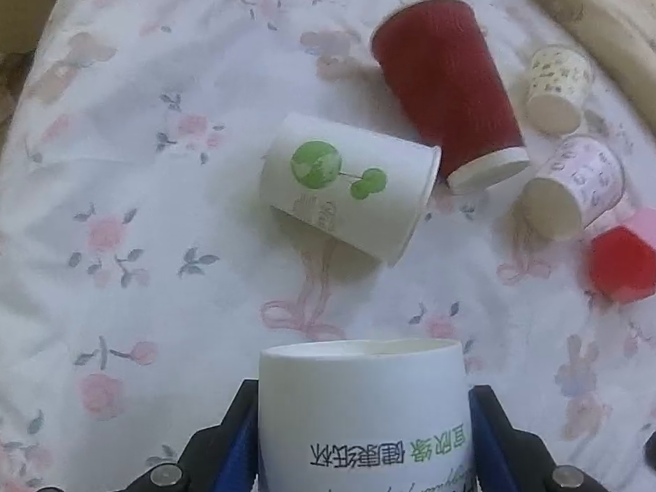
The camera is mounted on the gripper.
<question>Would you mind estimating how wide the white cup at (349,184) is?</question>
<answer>~5.8 cm.</answer>
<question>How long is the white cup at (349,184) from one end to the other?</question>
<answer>~8.2 cm.</answer>
